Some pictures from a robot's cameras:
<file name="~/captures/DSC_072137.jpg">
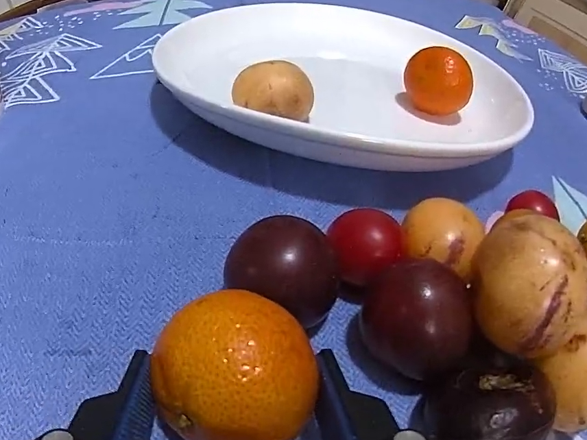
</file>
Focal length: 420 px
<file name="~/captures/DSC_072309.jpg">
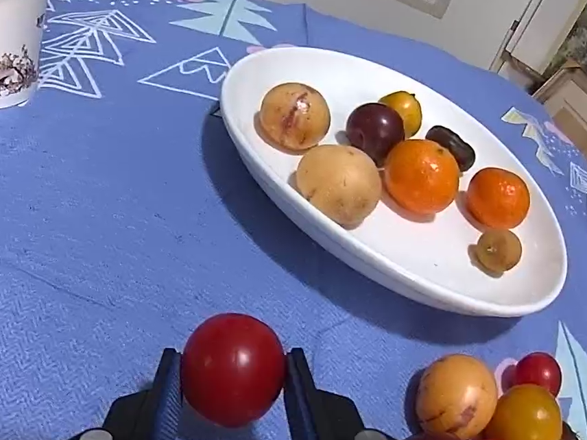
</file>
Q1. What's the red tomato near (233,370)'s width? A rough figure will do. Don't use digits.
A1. three centimetres

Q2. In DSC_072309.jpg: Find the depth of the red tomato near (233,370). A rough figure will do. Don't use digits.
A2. eleven centimetres

